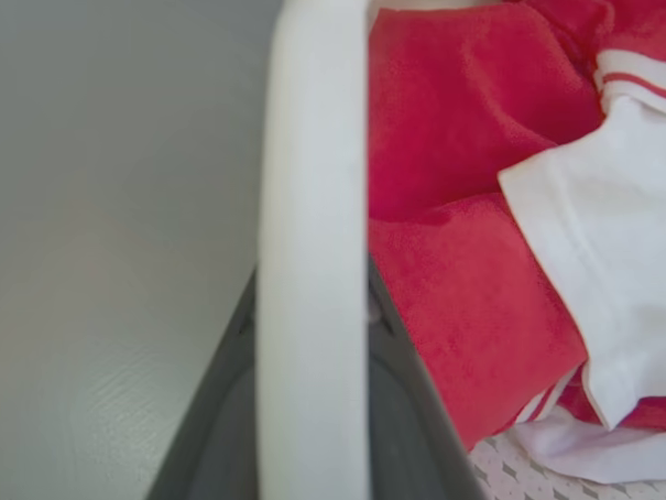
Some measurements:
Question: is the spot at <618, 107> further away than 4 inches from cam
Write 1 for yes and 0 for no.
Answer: 1

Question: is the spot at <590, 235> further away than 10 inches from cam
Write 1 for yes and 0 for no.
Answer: 0

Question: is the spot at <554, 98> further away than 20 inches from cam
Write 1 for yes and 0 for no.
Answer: 0

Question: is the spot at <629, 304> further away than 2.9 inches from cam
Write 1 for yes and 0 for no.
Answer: 1

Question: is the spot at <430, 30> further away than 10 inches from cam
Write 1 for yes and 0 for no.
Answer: 0

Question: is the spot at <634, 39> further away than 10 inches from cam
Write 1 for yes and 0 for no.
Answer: 0

